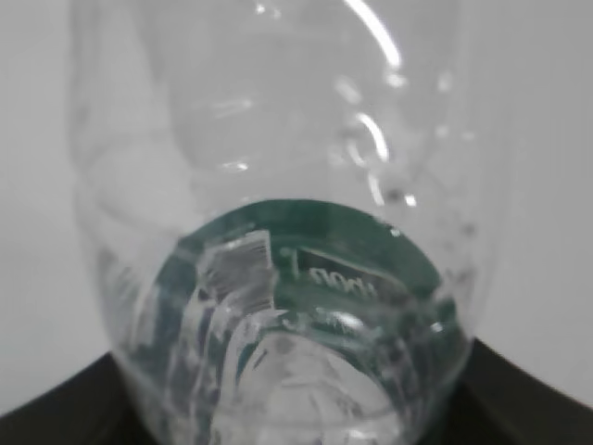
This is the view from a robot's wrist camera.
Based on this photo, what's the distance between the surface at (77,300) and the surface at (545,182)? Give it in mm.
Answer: About 309 mm
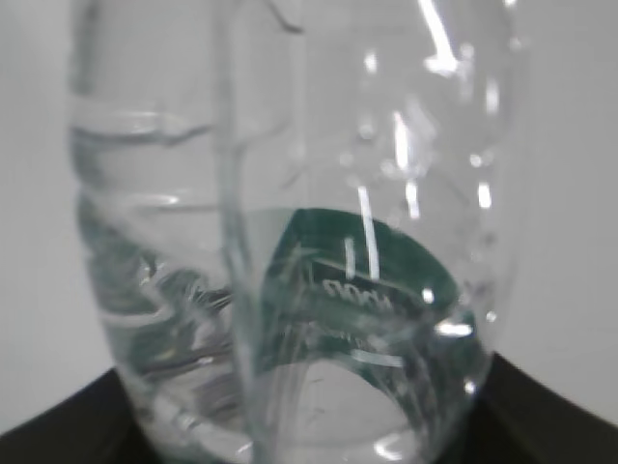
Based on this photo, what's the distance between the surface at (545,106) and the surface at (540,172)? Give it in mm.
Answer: About 38 mm
